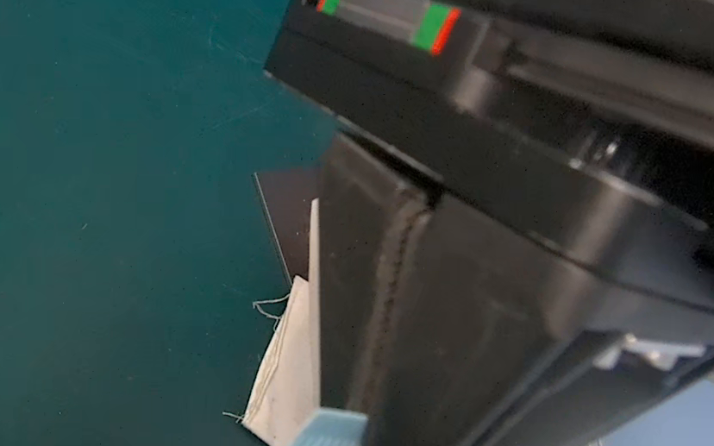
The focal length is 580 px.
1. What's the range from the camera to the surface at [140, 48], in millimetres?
467 mm
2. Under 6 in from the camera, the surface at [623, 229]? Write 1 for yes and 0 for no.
1
